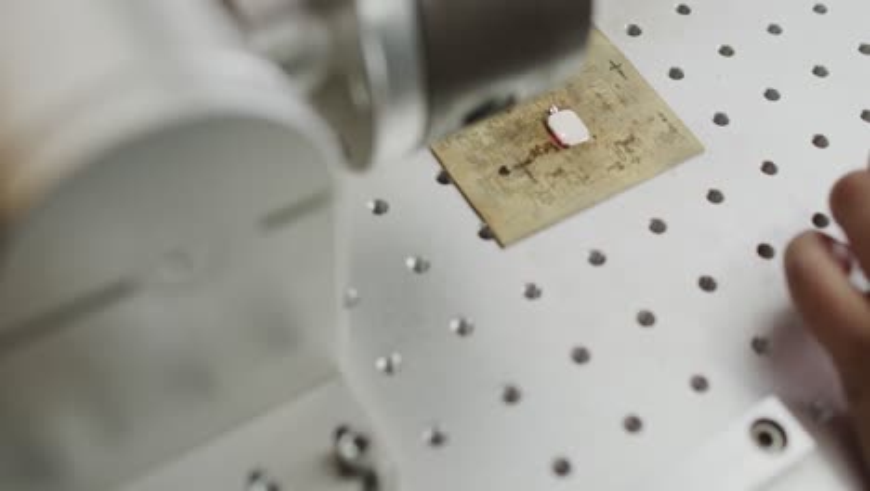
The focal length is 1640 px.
Going straight from the small rectangular metal plate located at [556, 172] to the point at [731, 131] covers 0.074 meters.
In this image, the depth of the point at [731, 131] is roughly 0.631 meters.
Along the camera's viewing axis, the small rectangular metal plate located at [556, 172] is 0.609 meters out.
In the depth comparison of the point at [114, 320] and the point at [712, 333], the closer one is the point at [114, 320].
The distance between the camera and the point at [264, 313] comes out to 0.488 meters.
The estimated distance from the point at [264, 313] to the point at [712, 333] is 0.174 meters.
